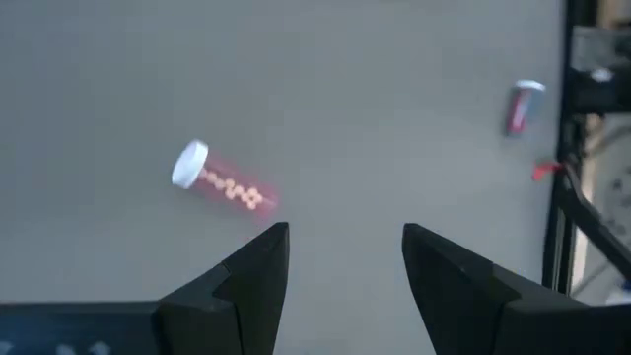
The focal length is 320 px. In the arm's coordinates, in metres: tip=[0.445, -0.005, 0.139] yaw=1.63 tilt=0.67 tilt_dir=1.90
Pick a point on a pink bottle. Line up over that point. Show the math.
Pink bottle: at (221, 184)
Going straight down, the gripper lands at: (220, 183)
Gap right in the image ≈ 0.000 m
Gap up in the image ≈ -0.001 m
Image right, in the arm's axes = (cos(yaw), sin(yaw)) = (cos(1.63), sin(1.63)) = (-0.059, 0.998)
Image up, in the arm's axes = (-sin(yaw), cos(yaw)) = (-0.998, -0.059)
Move = gap right × image right + gap up × image up = 0.000 × (-0.059, 0.998) + (-0.001) × (-0.998, -0.059) = (0.001, 0.000) m
Target = tip + move = (0.445, -0.005) + (0.001, 0.000) = (0.446, -0.005) m
Length of the move = √(0.001² + 0.000²) = 0.001 m
Lined up before the move (within 0.02 m)? 0.001 < 0.02, so yes
